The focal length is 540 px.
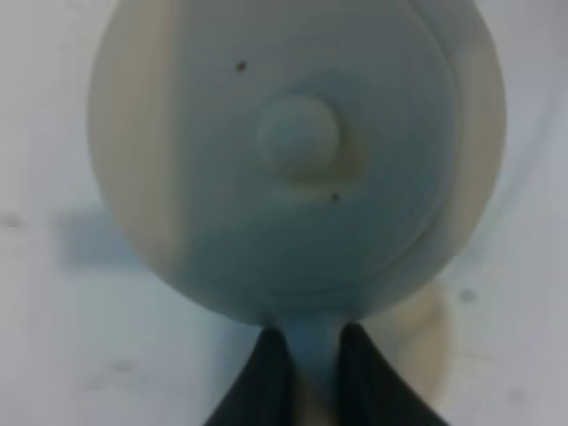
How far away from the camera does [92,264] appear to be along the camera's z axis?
0.201 m

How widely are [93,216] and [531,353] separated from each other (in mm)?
235

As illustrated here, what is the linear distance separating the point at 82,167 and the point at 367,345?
132 mm

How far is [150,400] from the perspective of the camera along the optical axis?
22.1 cm

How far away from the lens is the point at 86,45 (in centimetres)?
18.7

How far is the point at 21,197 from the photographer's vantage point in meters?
0.186

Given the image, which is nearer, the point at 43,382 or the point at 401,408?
the point at 401,408

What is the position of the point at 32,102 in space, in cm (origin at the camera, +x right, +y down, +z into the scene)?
(-8.5, -3.7, 18.3)

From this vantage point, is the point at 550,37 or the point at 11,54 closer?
the point at 11,54

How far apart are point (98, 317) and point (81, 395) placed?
0.031 m

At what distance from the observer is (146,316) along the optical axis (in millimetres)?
214

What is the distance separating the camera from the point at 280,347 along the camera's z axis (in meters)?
0.104

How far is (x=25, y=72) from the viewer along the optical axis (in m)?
0.180

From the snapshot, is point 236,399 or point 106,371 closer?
point 236,399

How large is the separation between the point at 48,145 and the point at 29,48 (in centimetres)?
3.2

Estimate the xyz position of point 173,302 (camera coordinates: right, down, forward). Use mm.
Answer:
(-45, 35, 217)

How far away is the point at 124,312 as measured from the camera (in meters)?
0.210
